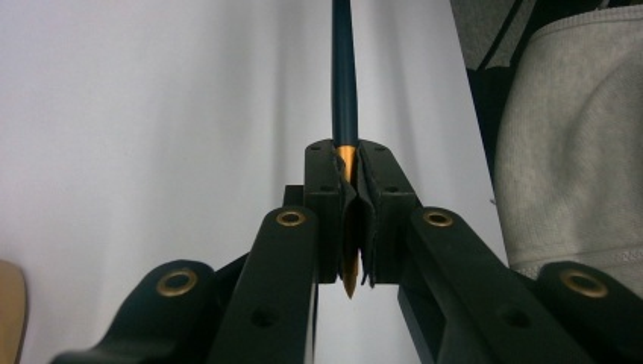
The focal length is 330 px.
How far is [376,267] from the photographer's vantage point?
8.7 centimetres

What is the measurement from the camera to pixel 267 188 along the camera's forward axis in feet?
0.630

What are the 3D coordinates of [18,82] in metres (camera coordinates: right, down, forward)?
(-0.201, -0.066, 0.217)

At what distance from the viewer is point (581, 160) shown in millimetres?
209

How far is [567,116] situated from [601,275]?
0.762ft

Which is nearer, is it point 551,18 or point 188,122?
point 188,122

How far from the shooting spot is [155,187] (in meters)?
0.192

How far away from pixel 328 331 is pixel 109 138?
17.3 centimetres

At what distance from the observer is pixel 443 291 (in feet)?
0.198

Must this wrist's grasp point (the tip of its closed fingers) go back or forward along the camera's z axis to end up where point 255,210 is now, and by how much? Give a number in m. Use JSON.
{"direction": "forward", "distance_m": 0.076}

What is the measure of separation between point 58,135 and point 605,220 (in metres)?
0.345

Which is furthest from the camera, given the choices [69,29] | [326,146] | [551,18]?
[551,18]

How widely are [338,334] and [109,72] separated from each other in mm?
221

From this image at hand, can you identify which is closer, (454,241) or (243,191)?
(454,241)

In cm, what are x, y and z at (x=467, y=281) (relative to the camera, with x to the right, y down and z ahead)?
(2.6, 1.7, 5.8)

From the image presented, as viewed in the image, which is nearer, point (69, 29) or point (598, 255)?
point (598, 255)

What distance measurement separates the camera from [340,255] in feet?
0.290

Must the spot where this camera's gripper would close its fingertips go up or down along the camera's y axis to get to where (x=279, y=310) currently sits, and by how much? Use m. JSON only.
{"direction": "down", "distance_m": 0.019}

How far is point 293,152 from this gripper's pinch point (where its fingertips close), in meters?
0.095

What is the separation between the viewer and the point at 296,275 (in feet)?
0.199

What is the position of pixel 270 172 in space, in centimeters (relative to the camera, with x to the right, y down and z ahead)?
(-3.0, -0.6, 19.5)

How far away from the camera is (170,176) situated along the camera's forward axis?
194 millimetres

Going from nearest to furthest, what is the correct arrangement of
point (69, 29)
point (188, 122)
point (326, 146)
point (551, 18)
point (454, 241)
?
point (454, 241)
point (326, 146)
point (188, 122)
point (69, 29)
point (551, 18)

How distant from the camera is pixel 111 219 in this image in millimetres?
185

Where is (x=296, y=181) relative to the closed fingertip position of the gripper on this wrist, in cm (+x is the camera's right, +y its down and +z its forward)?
(-2.5, -0.3, 8.2)

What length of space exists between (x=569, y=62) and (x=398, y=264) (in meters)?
0.256
